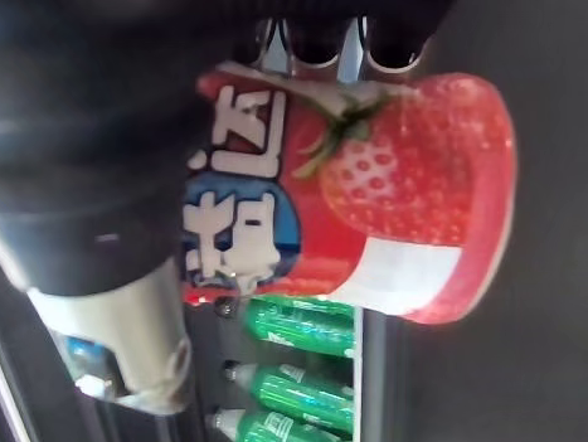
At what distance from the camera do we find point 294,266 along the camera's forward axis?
0.305 feet

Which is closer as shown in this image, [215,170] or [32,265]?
[32,265]

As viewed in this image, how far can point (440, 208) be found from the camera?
0.093 m

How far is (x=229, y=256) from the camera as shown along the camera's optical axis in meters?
0.089

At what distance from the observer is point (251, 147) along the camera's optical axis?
89 millimetres

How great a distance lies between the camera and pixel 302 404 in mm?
511

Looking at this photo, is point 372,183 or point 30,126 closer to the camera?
point 30,126

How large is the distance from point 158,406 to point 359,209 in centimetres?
6.4

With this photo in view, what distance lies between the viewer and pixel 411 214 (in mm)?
94

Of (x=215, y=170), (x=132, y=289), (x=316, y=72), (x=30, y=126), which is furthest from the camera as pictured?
(x=316, y=72)

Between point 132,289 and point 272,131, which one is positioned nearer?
point 132,289

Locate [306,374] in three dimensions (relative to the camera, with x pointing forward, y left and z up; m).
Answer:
(0.516, -0.015, -0.202)

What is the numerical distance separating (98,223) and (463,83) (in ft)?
0.292

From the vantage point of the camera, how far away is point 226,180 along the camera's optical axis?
0.088m

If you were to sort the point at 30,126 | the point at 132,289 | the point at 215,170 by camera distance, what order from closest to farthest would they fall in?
the point at 30,126
the point at 132,289
the point at 215,170

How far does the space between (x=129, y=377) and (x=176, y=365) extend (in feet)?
0.034

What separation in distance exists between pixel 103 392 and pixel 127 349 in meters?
0.014

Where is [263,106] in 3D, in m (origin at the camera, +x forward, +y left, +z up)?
(0.090, 0.007, 0.028)

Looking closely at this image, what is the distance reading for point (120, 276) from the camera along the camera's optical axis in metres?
0.063

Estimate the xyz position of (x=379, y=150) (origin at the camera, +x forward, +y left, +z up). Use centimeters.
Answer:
(9.2, -2.0, 1.7)

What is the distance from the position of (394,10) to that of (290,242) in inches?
2.04

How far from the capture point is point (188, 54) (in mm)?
51

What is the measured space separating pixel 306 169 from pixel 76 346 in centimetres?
6.2
